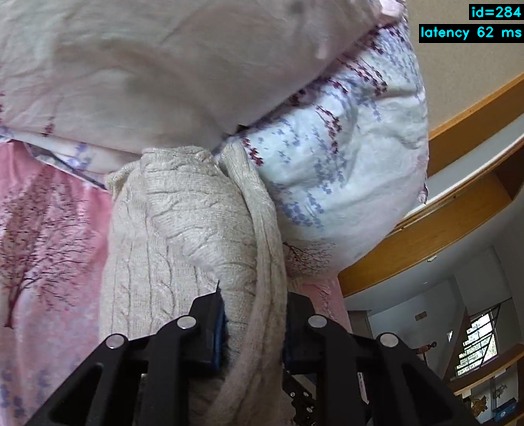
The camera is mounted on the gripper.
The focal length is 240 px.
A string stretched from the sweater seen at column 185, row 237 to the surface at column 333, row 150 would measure 18.9 cm.
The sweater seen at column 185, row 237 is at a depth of 11.6 cm.
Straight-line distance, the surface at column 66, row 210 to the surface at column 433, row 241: 180.2 cm.
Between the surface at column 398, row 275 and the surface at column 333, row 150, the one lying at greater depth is the surface at column 398, row 275.
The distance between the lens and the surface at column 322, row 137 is 22.6 cm.
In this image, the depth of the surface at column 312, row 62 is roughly 18.0 cm.
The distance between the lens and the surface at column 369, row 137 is 26.9 cm.
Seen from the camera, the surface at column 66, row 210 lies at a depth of 14.6 cm.
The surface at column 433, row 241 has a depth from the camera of 132.8 cm.
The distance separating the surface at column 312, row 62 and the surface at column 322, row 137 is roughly 7.6 cm.
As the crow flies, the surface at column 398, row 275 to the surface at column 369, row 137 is 158.4 cm.
